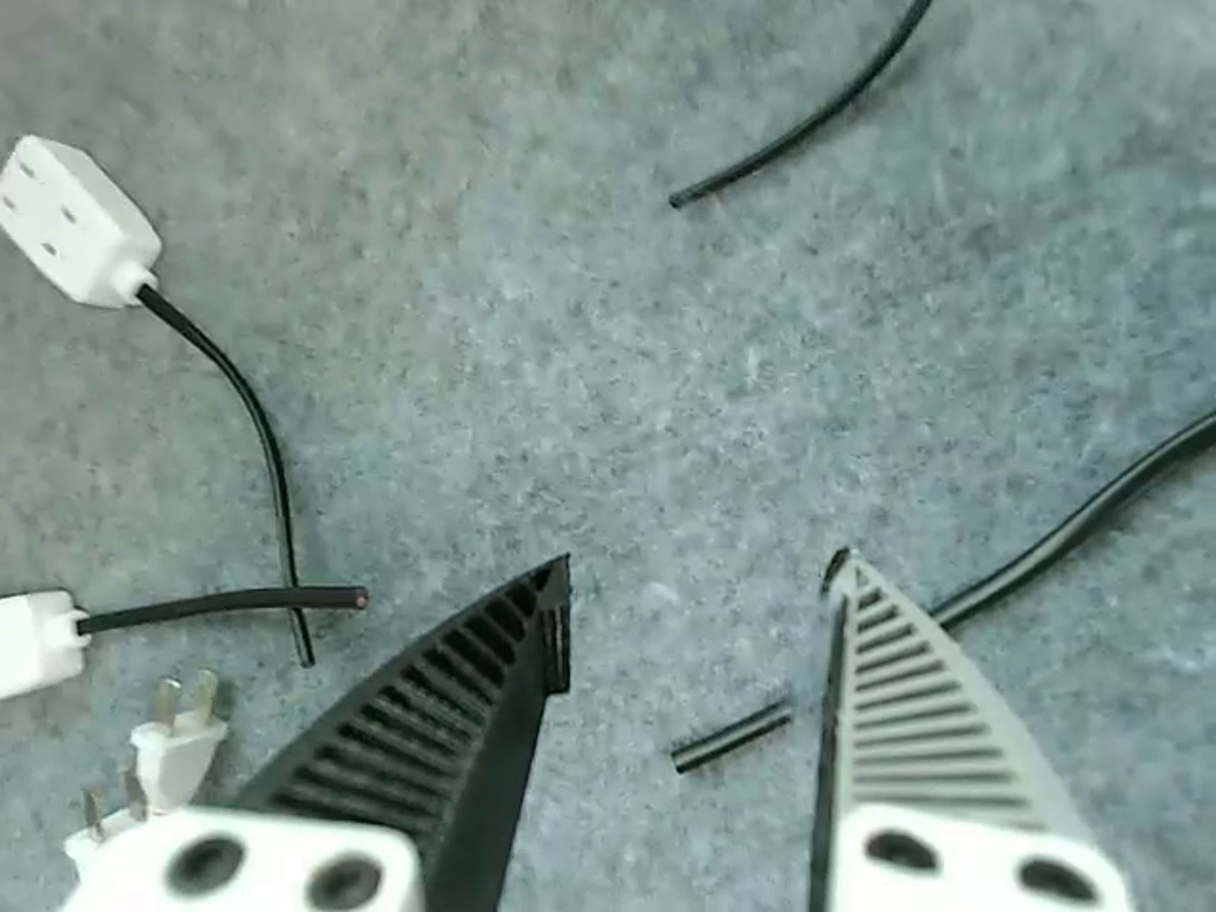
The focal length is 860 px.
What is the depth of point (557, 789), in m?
0.206
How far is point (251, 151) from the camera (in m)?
0.245
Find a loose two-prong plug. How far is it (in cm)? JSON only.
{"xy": [164, 759], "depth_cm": 22.8}
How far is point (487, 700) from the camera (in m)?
0.100
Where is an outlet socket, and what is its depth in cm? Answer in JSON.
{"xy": [71, 217], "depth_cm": 24.5}
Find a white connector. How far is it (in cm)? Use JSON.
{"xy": [29, 641], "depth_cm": 25.2}
